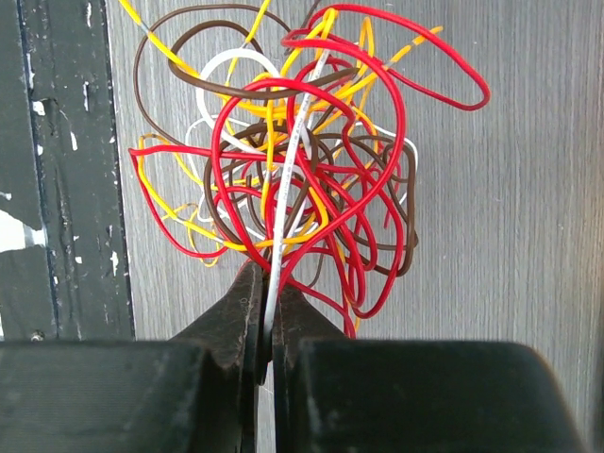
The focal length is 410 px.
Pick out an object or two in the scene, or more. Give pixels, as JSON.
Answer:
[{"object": "cables", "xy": [293, 170]}]

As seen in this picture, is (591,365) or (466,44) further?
(591,365)

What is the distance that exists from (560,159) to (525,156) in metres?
0.023

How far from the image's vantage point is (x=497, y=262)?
30.1 centimetres

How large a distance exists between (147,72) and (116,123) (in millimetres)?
43

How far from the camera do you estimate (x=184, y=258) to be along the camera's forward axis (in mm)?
301

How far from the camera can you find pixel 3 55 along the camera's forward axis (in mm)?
277

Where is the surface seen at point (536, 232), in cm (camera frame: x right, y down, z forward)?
(16.5, 0.4, 29.8)

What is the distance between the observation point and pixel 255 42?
0.265m

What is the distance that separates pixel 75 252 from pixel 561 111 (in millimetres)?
362

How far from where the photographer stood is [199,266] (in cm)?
30.2

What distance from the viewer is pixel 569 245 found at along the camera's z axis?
0.980 ft

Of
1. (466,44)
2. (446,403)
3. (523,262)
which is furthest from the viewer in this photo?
(523,262)

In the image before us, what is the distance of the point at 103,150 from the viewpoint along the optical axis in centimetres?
28.9

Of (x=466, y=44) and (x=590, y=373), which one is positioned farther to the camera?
(x=590, y=373)

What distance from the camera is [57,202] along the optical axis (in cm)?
29.4

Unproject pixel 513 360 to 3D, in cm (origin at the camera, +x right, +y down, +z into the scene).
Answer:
(1.8, 1.1, 3.5)

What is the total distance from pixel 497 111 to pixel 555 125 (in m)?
0.040
